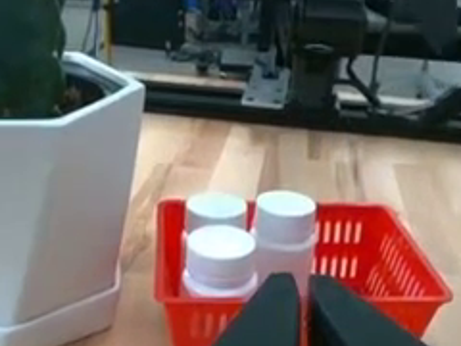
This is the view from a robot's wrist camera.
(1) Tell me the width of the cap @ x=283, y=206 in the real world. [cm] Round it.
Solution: 3 cm
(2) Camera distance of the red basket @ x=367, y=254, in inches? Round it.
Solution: 17 in
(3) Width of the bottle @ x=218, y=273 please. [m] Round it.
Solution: 0.04 m
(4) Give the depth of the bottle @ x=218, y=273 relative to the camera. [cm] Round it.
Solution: 34 cm
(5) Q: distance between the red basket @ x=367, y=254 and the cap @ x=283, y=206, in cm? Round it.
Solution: 8 cm
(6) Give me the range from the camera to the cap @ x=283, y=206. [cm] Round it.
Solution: 37 cm
